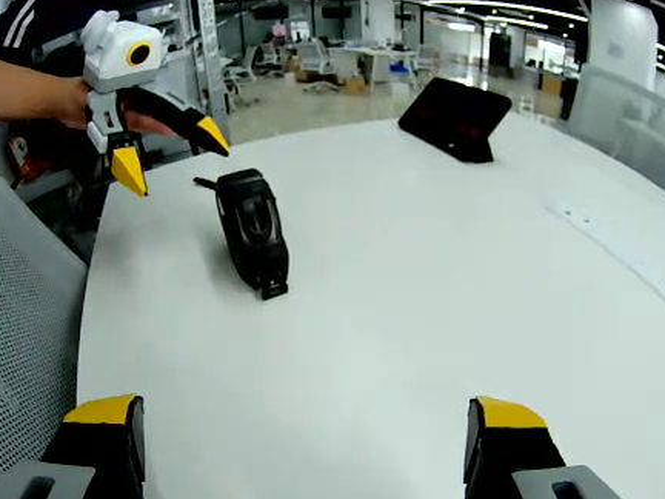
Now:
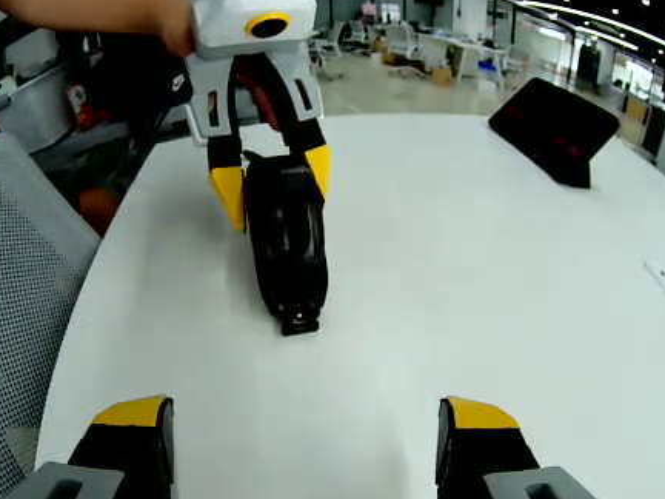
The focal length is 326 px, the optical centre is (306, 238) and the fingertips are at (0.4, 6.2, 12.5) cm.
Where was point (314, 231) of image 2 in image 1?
[274, 219]
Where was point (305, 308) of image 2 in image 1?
[276, 276]
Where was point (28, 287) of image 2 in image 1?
[32, 313]
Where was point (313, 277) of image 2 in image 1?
[277, 254]
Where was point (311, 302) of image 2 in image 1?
[279, 272]
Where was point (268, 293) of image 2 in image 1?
[245, 271]
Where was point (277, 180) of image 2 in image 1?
[242, 187]
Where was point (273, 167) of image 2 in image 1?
[235, 180]
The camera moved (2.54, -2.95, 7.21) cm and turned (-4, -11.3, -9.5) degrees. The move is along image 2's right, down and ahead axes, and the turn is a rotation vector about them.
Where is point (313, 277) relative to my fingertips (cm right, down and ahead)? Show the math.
Match in image 1: (277, 254)
Lens distortion: small
With the camera's turn undone = (277, 254) rotated by (4, 11.3, 9.5) degrees = (341, 232)
Shift in y = 232 - 277 = -45 px
Pixels from centre = 232 - 238 = -6 px
Depth = (focal length · move down - pixels from centre · move ahead) / shift = (326 · (-2.95) - (-6) · 7.21) / (-45) = (-961.7 - (-43.26)) / (-45) = -918.44 / (-45) = 20.4 cm
Right of the camera = (x - centre x) · depth / focal length = (313 - 306) · 20.4 / 326 = 0.4 cm
Down from the camera = (y - centre y) · depth / focal length = (277 - 238) · 20.4 / 326 = 2.4 cm
From the fingertips = (right, down, depth) - fingertips = (0.4, 2.4, 20.4) - (0.4, 6.2, 12.5) = (0.0, -3.8, 7.9) cm
Would closing now pinch that exact spot? no
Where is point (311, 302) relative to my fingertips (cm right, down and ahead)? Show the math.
Match in image 1: (279, 272)
Lens distortion: small
With the camera's turn undone = (279, 272) rotated by (4, 11.3, 9.5) degrees = (340, 250)
Shift in y = 250 - 302 = -52 px
Pixels from centre = 250 - 238 = 12 px
Depth = (focal length · move down - pixels from centre · move ahead) / shift = (326 · (-2.95) - 12 · 7.21) / (-52) = (-961.7 - 86.52) / (-52) = -1048.22 / (-52) = 20.2 cm
Right of the camera = (x - centre x) · depth / focal length = (311 - 306) · 20.2 / 326 = 0.3 cm
Down from the camera = (y - centre y) · depth / focal length = (302 - 238) · 20.2 / 326 = 4.0 cm
From the fingertips = (right, down, depth) - fingertips = (0.3, 4.0, 20.2) - (0.4, 6.2, 12.5) = (-0.1, -2.2, 7.7) cm
Would closing now pinch that exact spot? no
